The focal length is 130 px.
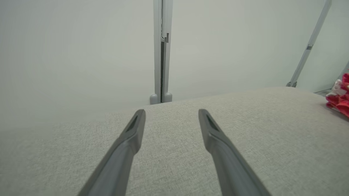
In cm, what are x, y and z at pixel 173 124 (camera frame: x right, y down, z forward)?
(-0.2, 3.9, 25.1)

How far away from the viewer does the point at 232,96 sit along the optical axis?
15.29 inches

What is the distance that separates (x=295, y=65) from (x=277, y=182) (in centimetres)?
115.5

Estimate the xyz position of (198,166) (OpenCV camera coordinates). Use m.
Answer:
(0.031, 0.082, 0.172)

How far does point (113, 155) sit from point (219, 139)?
56mm

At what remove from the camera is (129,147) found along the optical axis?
0.233 ft

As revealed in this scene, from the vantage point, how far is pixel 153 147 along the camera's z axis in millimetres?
199

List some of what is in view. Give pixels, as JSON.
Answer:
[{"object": "garment", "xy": [339, 98]}]

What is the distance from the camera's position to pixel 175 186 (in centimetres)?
14.8

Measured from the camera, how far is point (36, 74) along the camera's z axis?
17.03 inches

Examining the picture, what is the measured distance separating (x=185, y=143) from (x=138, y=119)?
0.14 metres

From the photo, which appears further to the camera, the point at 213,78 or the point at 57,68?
the point at 213,78

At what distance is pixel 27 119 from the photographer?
19.13 inches

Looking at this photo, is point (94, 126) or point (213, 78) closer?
point (94, 126)

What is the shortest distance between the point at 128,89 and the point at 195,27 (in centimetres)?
39.2

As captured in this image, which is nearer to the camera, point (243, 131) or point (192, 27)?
point (243, 131)

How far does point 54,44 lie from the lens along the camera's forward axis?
41.6 cm

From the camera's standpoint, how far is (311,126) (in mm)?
261
